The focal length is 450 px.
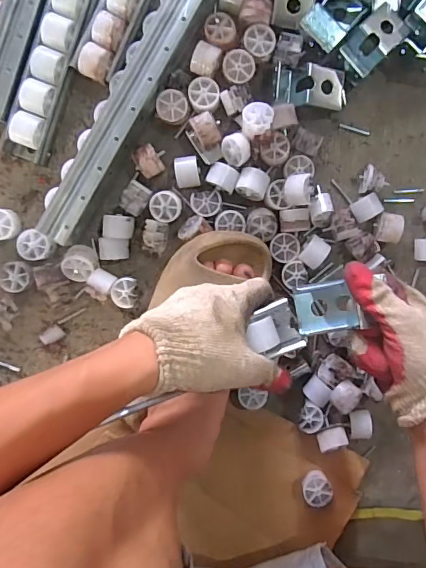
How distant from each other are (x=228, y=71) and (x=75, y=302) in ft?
1.048

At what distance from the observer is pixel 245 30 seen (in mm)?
487

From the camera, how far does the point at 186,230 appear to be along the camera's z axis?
0.512 meters

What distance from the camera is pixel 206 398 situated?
0.457 metres

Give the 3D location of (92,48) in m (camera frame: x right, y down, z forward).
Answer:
(-0.124, -0.245, 0.473)

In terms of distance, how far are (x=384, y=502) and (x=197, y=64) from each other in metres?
0.571

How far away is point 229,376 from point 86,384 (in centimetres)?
10.0

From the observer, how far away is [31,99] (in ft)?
1.618

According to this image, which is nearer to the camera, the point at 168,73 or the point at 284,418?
the point at 168,73

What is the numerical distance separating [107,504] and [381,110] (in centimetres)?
48.4

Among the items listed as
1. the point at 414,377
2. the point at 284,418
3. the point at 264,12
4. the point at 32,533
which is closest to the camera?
the point at 32,533

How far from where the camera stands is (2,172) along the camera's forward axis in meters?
0.541

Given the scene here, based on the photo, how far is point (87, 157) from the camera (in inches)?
19.37

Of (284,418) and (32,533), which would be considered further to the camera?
(284,418)

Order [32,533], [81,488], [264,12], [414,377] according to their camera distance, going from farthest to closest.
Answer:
[264,12], [414,377], [81,488], [32,533]

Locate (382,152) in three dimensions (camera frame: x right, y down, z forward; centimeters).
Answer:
(20.5, -15.8, 51.7)

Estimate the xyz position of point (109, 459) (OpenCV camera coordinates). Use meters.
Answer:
(-0.064, 0.110, 0.302)

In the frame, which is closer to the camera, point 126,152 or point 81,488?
point 81,488

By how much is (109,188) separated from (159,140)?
8.0 cm

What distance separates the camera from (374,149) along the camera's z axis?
51.7 centimetres

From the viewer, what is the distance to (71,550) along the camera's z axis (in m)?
0.222

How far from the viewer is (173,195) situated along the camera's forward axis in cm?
50.9

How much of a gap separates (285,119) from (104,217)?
0.758ft
